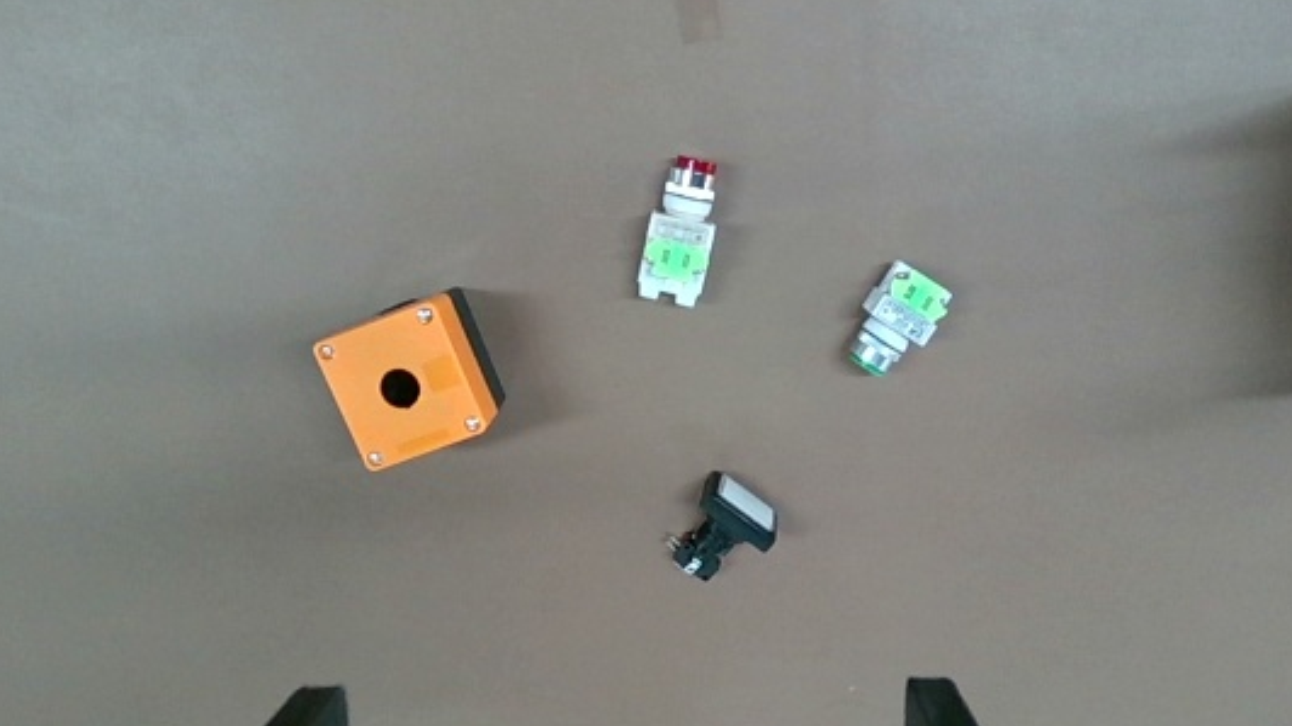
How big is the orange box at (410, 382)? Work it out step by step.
True span ≈ 8.6 cm
Edges: (341, 412), (486, 350)
Apparent span = √((486 − 341)² + (412 − 350)²) = 158 px
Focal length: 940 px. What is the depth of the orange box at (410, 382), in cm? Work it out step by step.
Depth = focal length × true span / apparent span = 940 × 8.6 / 158 = 51.2 cm
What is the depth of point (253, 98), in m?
0.534
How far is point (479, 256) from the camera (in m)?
0.556
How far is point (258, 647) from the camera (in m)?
0.607
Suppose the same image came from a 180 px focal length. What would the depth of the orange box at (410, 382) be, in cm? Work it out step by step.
Depth = focal length × true span / apparent span = 180 × 8.6 / 158 = 9.8 cm
